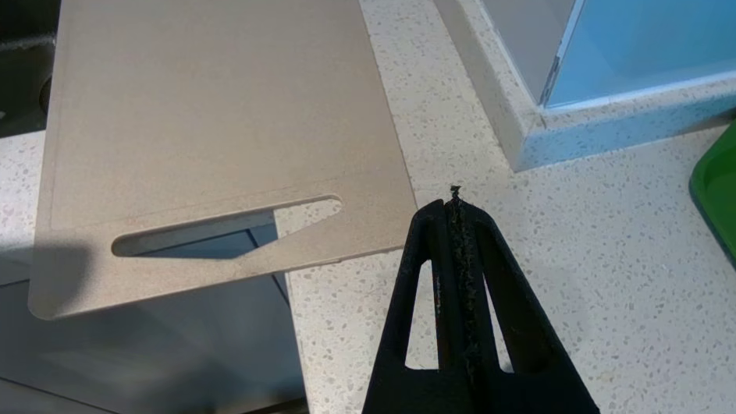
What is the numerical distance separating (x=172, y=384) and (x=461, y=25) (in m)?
0.573

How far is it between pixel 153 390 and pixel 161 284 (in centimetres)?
43.1

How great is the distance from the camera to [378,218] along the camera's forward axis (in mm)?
339

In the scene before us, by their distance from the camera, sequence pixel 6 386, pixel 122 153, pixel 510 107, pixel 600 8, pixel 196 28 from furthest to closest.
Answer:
pixel 6 386, pixel 196 28, pixel 122 153, pixel 510 107, pixel 600 8

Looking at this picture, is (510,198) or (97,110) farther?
(97,110)

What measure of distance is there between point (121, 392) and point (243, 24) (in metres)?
0.497

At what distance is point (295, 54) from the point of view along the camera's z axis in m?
0.426

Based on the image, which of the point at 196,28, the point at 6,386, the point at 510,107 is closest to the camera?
the point at 510,107

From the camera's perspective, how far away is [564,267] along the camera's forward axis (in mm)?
310

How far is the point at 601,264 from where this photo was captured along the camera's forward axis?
1.012ft

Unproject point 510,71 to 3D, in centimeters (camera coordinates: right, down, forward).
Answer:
(9.7, -9.2, 34.3)

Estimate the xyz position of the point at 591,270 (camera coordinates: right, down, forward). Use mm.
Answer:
(140, 40, 307)

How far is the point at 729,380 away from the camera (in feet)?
0.864

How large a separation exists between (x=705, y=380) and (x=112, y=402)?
71.3 cm

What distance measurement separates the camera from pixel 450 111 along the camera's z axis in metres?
0.385

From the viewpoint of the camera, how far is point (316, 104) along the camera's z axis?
0.396 meters

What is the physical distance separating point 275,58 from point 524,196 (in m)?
0.231

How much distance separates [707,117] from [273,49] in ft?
1.103

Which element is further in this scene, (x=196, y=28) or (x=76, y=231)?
(x=196, y=28)

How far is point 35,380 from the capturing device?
564 millimetres

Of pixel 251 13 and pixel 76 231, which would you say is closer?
pixel 76 231

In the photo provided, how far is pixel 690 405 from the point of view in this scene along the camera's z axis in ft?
0.848

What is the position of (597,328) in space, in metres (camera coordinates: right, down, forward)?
(0.136, 0.072, 0.287)
